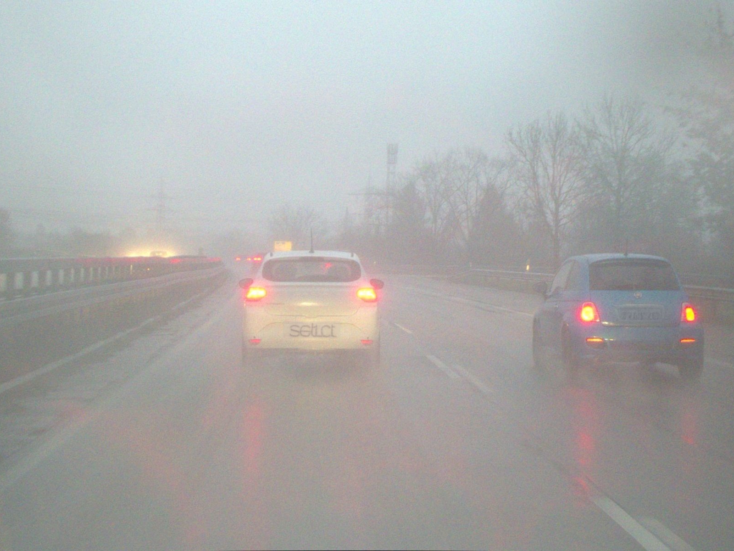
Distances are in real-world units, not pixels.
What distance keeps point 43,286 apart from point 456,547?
15.8 m

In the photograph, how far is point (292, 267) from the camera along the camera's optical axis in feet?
59.6

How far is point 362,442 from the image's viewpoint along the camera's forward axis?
59.6 feet

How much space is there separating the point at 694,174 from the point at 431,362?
11.9ft

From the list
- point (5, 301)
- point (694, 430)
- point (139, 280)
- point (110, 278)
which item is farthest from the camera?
point (139, 280)

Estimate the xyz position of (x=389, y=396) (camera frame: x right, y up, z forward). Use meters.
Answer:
(0.26, -1.38, 18.11)

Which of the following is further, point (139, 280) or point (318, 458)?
point (139, 280)

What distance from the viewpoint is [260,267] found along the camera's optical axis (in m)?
18.1

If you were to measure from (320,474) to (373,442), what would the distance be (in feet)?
2.32

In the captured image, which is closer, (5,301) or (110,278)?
(5,301)

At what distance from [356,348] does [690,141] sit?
4.42 metres

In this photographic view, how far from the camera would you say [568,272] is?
17526 millimetres

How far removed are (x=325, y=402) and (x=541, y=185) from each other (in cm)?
348

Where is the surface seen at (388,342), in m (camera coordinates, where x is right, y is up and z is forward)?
(0.25, -0.77, 18.23)

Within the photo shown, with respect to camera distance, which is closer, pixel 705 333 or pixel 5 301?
pixel 705 333

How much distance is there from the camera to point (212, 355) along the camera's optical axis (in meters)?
18.1

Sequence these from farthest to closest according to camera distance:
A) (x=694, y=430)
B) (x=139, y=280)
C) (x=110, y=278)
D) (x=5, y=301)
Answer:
(x=139, y=280) → (x=110, y=278) → (x=5, y=301) → (x=694, y=430)

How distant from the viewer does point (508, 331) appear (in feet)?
57.1

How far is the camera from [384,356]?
1825 cm

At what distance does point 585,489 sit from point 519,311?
2.08 meters

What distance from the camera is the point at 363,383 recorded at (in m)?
18.1

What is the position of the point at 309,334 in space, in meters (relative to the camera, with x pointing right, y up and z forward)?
(-0.66, -0.67, 18.14)

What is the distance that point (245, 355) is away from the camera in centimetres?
1810
